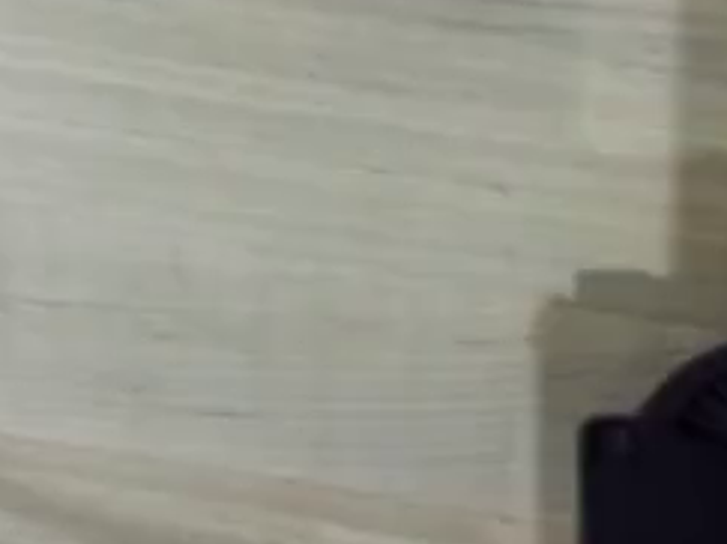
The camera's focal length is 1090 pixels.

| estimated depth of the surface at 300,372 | 8.4 inches |
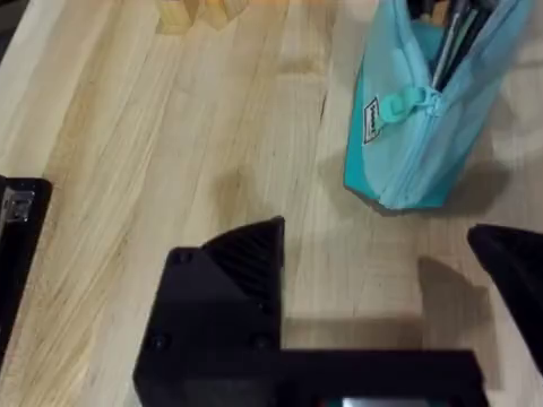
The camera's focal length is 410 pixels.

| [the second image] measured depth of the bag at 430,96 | 9.1 inches |
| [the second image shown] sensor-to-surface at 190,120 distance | 14.2 inches |
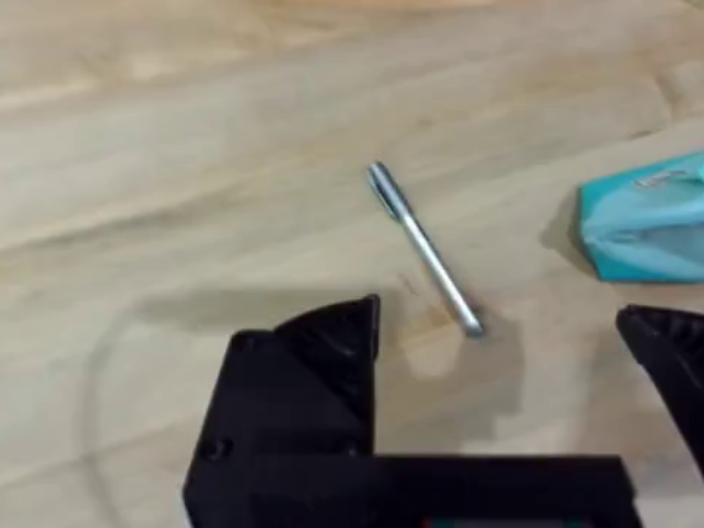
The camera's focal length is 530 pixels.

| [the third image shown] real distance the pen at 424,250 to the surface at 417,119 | 3.9 inches |
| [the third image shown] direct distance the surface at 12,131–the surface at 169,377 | 7.5 inches |
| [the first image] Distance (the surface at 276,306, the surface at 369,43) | 2.1 inches |
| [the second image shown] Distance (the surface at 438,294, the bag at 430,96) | 5.4 inches |
